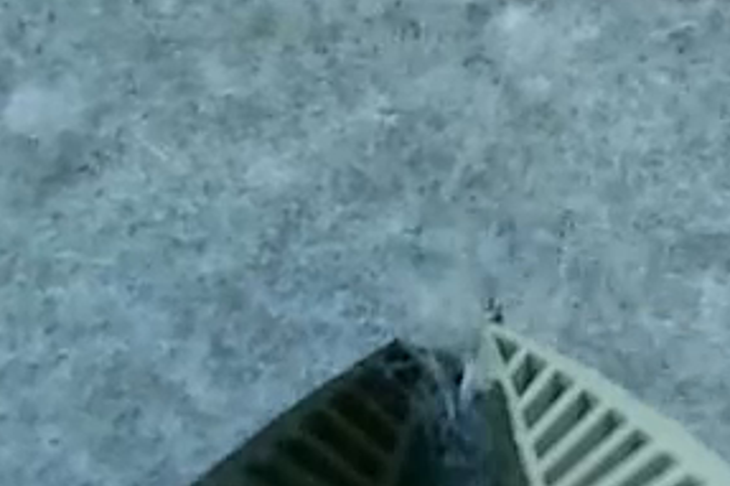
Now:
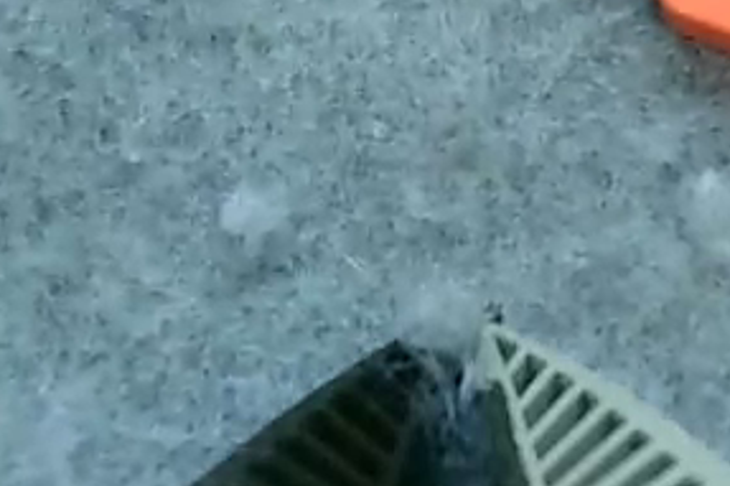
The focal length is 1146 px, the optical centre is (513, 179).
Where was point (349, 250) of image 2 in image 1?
[153, 139]
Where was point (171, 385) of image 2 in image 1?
out of view
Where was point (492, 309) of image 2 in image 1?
[311, 182]
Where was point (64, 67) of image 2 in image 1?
out of view
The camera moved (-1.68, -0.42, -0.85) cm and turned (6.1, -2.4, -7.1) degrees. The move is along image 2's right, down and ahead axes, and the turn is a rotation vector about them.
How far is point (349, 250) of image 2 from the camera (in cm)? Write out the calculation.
In image 1: (153, 139)
Lens distortion: small
Without the rotation = (153, 139) rotated by (-6.1, 2.4, 7.1) degrees = (205, 220)
Parallax in x = 205 − 349 = -144 px
Pixels from centre = 205 − 513 = -308 px
Depth = (focal length × move right − pixels from centre × move ahead) / parallax = (1146 × (-1.68) − (-308) × (-0.85)) / (-144) = (-1925.28 − 261.8) / (-144) = -2187.08 / (-144) = 15.2 cm
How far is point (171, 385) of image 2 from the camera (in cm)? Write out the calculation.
In image 1: out of view, so can't triangulate
Estimated depth ≈ 15.6 cm
